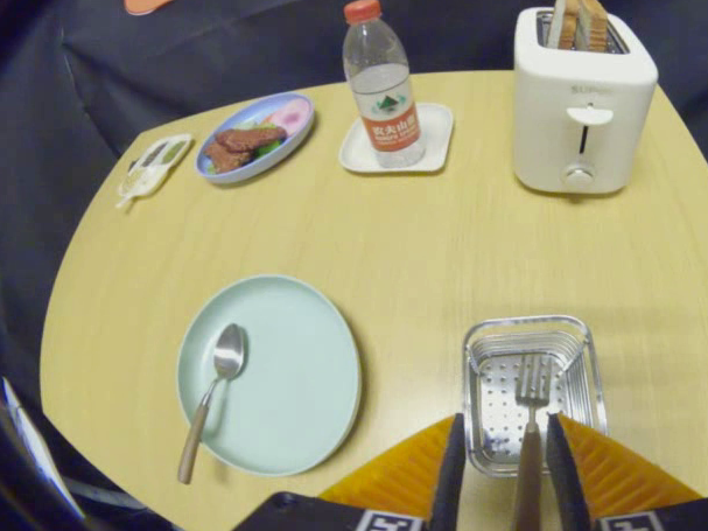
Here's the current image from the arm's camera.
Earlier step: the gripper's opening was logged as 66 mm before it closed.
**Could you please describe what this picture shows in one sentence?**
A gripper holds a fork over a metal basket on a light wooden table, with a spoon on a pale green plate, a plate of food, a water bottle on a white dish and a white toaster holding bread.

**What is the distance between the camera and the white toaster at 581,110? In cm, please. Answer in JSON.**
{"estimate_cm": 23.5}

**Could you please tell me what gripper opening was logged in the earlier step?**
The logged gripper opening was 66 mm.

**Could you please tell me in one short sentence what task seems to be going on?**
The gripper seems to be moving a fork into or out of the metal basket.

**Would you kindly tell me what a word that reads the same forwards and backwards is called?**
A palindrome

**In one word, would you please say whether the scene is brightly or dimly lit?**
Brightly

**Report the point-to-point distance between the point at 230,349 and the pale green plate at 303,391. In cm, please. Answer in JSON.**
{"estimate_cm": 9.8}

